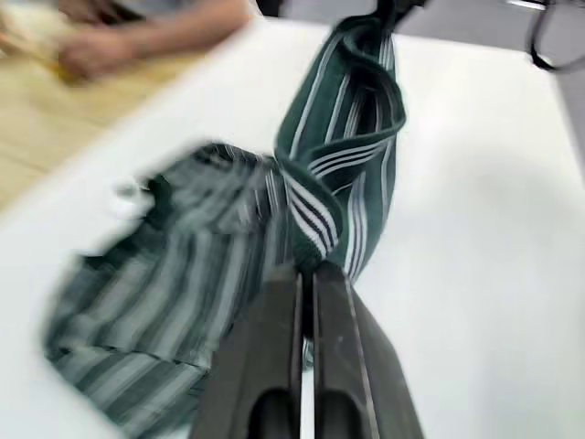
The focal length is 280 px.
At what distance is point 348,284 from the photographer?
7.4cm

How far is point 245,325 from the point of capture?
0.064m

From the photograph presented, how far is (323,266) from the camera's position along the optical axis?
0.267 ft

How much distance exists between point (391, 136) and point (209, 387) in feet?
0.374

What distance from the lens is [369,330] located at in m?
0.063

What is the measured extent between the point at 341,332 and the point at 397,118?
4.27 inches

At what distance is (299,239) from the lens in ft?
0.286

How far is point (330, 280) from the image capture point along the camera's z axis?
0.075 m

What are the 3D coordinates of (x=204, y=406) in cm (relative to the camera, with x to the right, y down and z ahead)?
(-1.8, 3.3, 5.3)

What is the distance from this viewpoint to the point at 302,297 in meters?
0.073

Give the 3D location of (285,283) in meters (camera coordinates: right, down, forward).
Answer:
(-0.004, 0.013, 0.076)

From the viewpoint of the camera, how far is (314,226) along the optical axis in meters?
0.087

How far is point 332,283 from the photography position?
7.4 centimetres

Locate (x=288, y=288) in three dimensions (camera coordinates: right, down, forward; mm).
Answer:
(-3, 14, 74)
